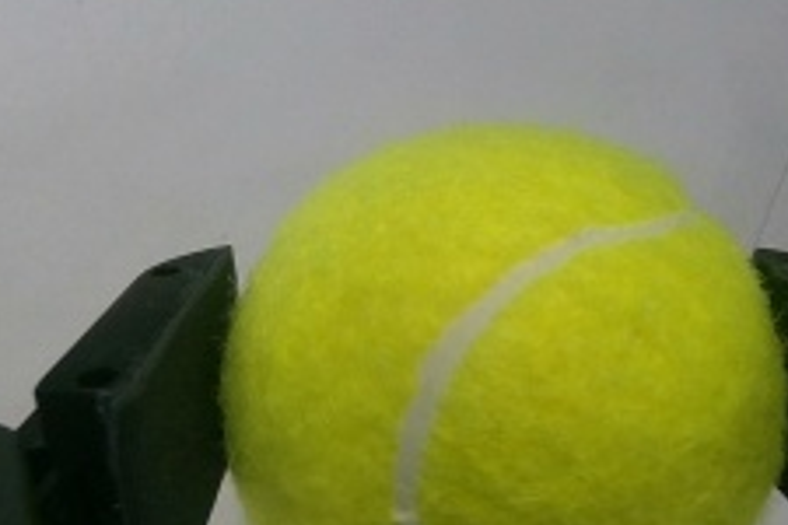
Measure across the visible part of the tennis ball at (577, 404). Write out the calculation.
Real size ~ 6.7 cm
Endpoints: (225, 404), (786, 404)
Size in the image = 786 - 225 = 561 px
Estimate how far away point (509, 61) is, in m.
0.204
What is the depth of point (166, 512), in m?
0.083
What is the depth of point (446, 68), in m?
0.198
